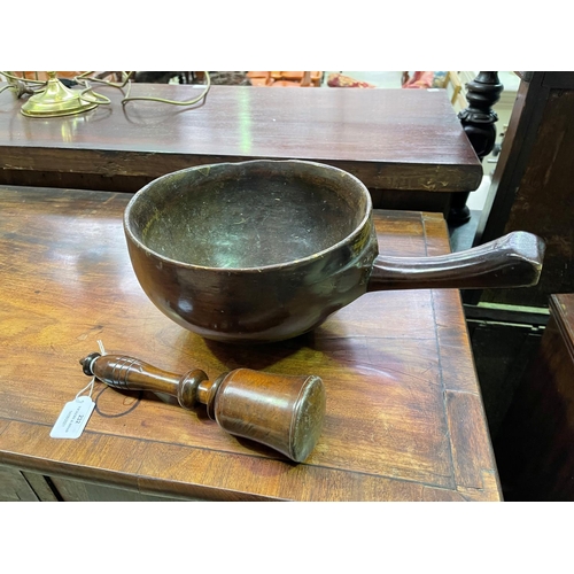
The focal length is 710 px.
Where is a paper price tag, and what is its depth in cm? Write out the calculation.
Pixel: (72, 418)
Edges: (56, 437), (90, 397)
Size in pixels = sqrt((90 - 56)^2 + (437 - 397)^2) = 52 px
Real size: about 5.1 cm
Depth = focal length * real size / size in pixels = 710 * 5.1 / 52 = 69.6 cm
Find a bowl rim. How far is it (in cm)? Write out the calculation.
Pixel: (261, 266)
Edges: (123, 223), (371, 214)
Size in pixels = sqrt((371 - 123)^2 + (223 - 214)^2) = 248 px
Real size: about 24.3 cm
Depth = focal length * real size / size in pixels = 710 * 24.3 / 248 = 69.6 cm
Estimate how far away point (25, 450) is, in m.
0.67
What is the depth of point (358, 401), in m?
0.70
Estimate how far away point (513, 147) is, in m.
0.99
